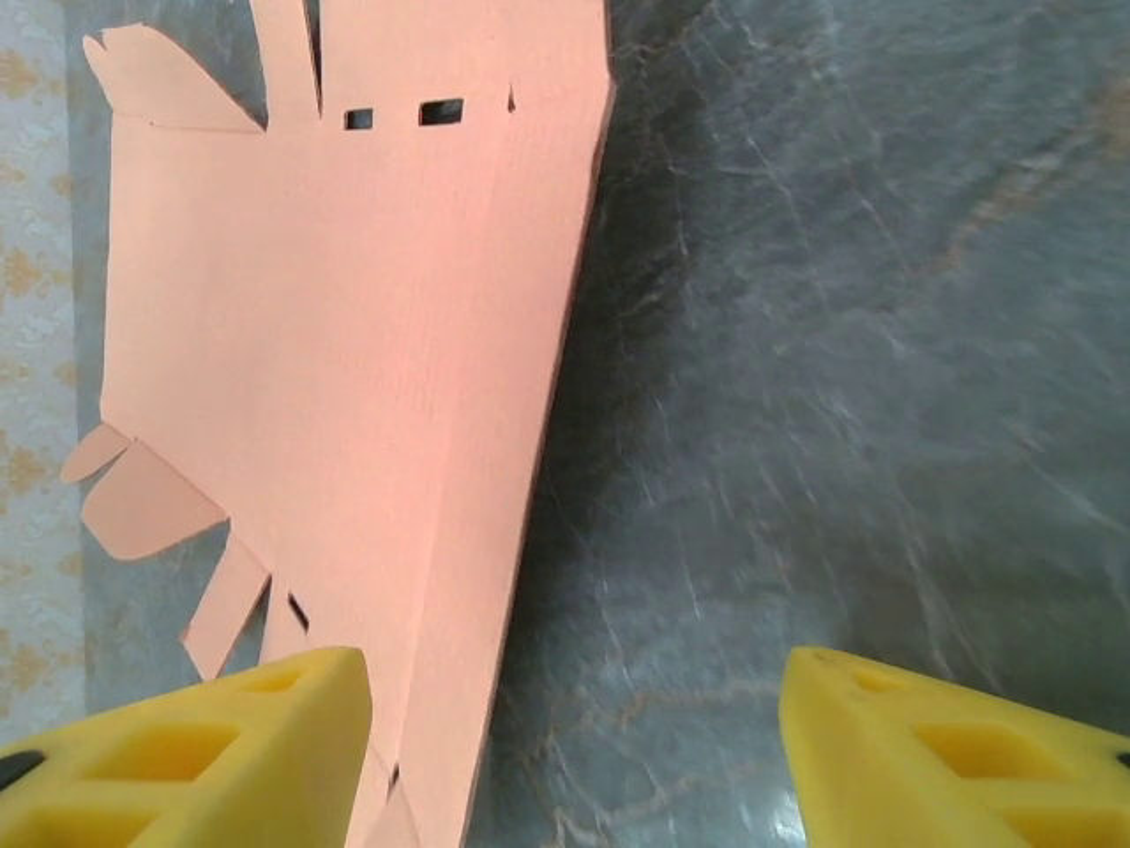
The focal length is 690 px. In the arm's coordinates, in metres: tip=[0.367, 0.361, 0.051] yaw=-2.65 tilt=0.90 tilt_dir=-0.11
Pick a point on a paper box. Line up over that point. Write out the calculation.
Paper box: at (336, 354)
Where the gripper would land: (706, 630)
Offset right in the image ≈ -0.121 m
Offset up in the image ≈ 0.054 m
Image right, in the arm's axes = (cos(yaw), sin(yaw)) = (cos(-2.65), sin(-2.65)) = (-0.882, -0.472)
Image up, in the arm's axes = (-sin(yaw), cos(yaw)) = (0.472, -0.882)
Move = offset right × image right + offset up × image up = -0.121 × (-0.882, -0.472) + 0.054 × (0.472, -0.882) = (0.132, 0.009) m
New position = tip + move = (0.367, 0.361) + (0.132, 0.009) = (0.499, 0.370) m
Length of the move = √(0.132² + 0.009²) = 0.132 m
Lined up before the move (within 0.02 m)? 0.132 ≥ 0.02, so no
